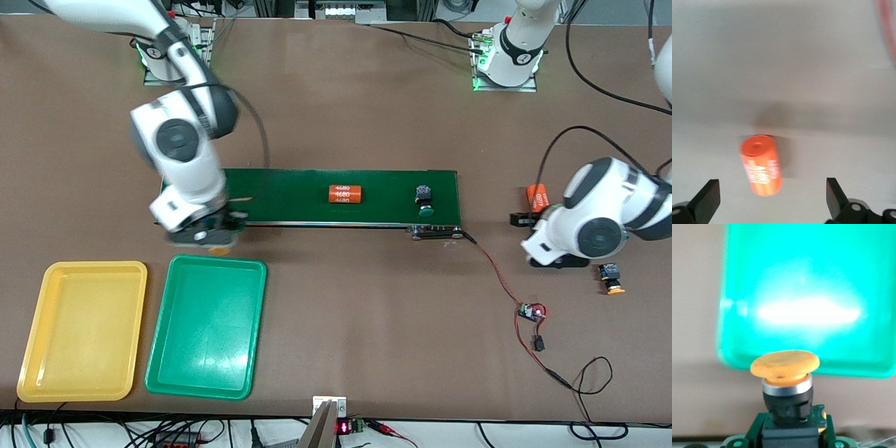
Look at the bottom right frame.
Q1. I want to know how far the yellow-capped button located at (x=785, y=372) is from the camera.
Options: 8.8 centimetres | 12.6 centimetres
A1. 12.6 centimetres

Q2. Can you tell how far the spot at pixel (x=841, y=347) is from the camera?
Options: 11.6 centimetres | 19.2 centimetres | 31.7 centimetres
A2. 31.7 centimetres

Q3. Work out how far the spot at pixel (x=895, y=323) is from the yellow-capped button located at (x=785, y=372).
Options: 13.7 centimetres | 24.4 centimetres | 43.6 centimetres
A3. 24.4 centimetres

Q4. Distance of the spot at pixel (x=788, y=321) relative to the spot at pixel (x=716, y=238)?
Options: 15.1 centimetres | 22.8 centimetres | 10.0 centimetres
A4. 15.1 centimetres

